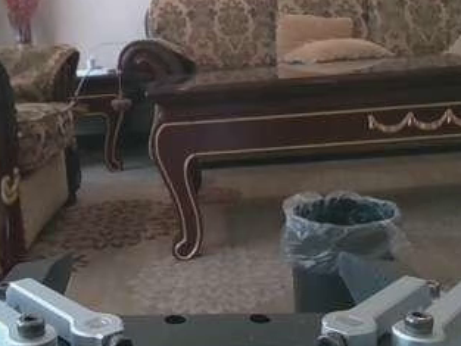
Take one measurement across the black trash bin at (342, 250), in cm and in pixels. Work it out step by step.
True size ≈ 21.1 cm
Edge pixels: (285, 253), (395, 249)
Apparent size = sqrt((395 - 285)^2 + (253 - 249)^2) = 110 px
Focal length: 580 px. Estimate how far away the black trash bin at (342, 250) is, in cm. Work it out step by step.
Distance = focal length * true size / apparent size = 580 * 21.1 / 110 = 111.3 cm
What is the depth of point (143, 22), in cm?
377.1
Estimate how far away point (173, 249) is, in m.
1.735
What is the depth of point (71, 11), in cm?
377.3
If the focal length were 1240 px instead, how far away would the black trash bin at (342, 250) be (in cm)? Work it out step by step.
Distance = focal length * true size / apparent size = 1240 * 21.1 / 110 = 237.9 cm
